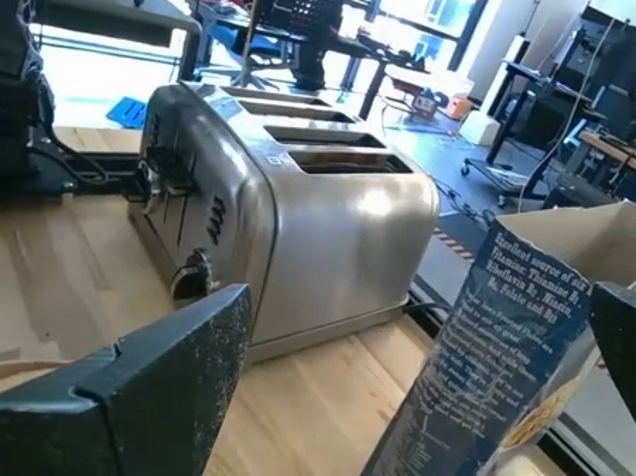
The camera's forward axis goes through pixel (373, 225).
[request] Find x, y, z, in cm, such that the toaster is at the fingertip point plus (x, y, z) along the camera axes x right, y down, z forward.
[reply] -8.6, -0.7, 26.3
